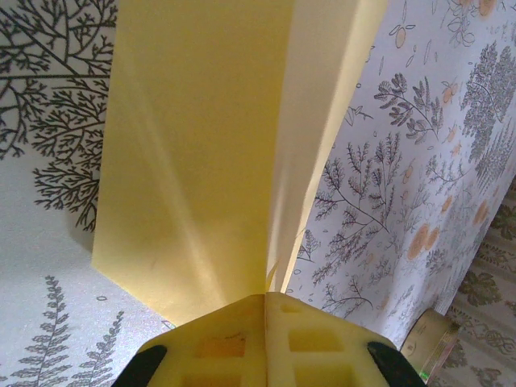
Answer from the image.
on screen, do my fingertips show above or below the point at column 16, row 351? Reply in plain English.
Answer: The fingertips appear above the point at column 16, row 351 in the image.
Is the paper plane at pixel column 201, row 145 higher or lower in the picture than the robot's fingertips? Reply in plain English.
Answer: In the picture, the paper plane at pixel column 201, row 145 appears higher than the robot's fingertips.
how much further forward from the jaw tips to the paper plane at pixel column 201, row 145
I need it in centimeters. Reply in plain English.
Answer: The remaining forward travel before the fingers are even with the paper plane at pixel column 201, row 145 is 1 centimeter.
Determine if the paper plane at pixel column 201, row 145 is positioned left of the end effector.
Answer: yes
